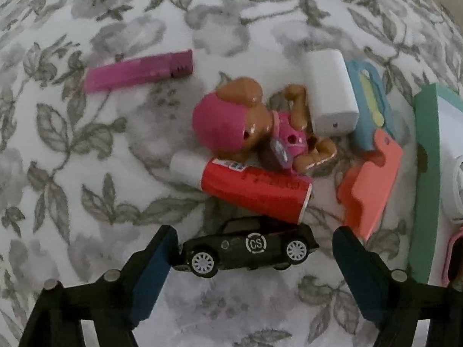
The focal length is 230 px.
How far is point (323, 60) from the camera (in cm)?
11.8
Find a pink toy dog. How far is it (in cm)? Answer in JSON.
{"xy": [247, 122], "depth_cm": 11.1}
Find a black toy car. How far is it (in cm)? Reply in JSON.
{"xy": [251, 248], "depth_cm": 10.3}
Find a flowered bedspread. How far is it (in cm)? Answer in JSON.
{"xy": [65, 96], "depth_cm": 12.8}
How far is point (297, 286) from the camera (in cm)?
13.1
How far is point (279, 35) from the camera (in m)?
0.162
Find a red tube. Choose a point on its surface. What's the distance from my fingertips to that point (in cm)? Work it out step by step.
Where the fingertips would meet: pixel (253, 228), depth ≈ 13.1 cm
Red tube: pixel (254, 189), depth ≈ 10.6 cm
Ahead = object depth - fingertip depth = 10.6 - 13.1 = -2.5 cm
Right of the fingertips ≈ 0.1 cm
Down from the fingertips ≈ -2.5 cm
Total distance = √(ahead² + right² + down²) = √((-2.5)² + 0.1² + (-2.5)²) = 3.5 cm
